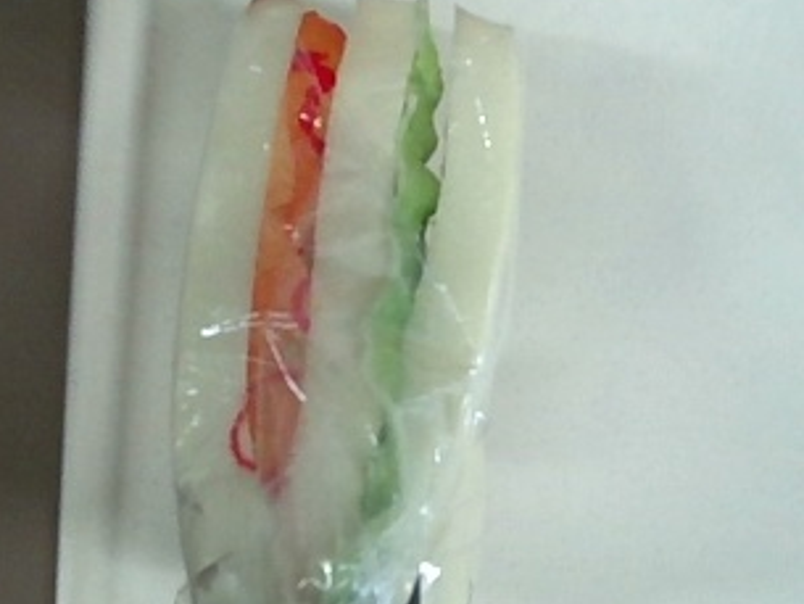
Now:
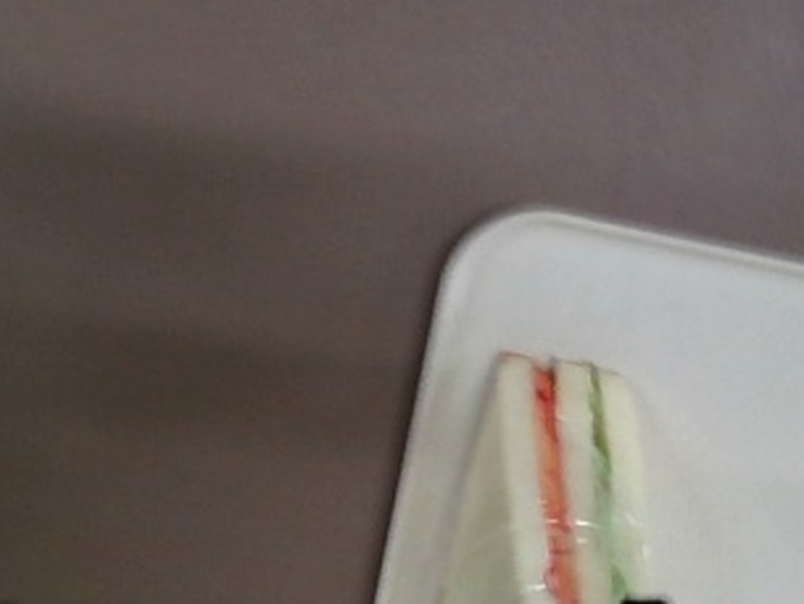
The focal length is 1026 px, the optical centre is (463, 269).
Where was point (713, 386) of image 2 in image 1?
[586, 38]
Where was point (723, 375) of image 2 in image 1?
[603, 20]
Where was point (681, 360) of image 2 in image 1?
out of view
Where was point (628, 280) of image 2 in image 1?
out of view
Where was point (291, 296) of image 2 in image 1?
out of view
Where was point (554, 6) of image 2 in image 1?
out of view
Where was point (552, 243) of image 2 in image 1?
out of view
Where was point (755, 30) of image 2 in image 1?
out of view
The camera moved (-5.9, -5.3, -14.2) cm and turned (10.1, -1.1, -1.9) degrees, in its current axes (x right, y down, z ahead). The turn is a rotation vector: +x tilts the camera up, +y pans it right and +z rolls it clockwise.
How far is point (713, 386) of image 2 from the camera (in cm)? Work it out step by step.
Same point in image 1: (586, 38)
Lens distortion: small
Without the rotation = (586, 38) rotated by (-10.1, 1.1, 1.9) degrees = (607, 227)
Disparity in y = 227 - 386 = -159 px
Pixels from centre = 227 - 269 = -42 px
Depth = (focal length * move down - pixels from centre * move ahead) / disparity = (1026 * (-5.3) - (-42) * (-14.2)) / (-159) = (-5437.8 - 596.4) / (-159) = -6034.2 / (-159) = 38.0 cm
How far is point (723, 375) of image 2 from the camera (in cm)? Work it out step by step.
Same point in image 1: (603, 20)
Lens distortion: small
Without the rotation = (603, 20) rotated by (-10.1, 1.1, 1.9) degrees = (624, 210)
Disparity in y = 210 - 375 = -165 px
Pixels from centre = 210 - 269 = -59 px
Depth = (focal length * move down - pixels from centre * move ahead) / disparity = (1026 * (-5.3) - (-59) * (-14.2)) / (-165) = (-5437.8 - 837.8) / (-165) = -6275.6 / (-165) = 38.0 cm
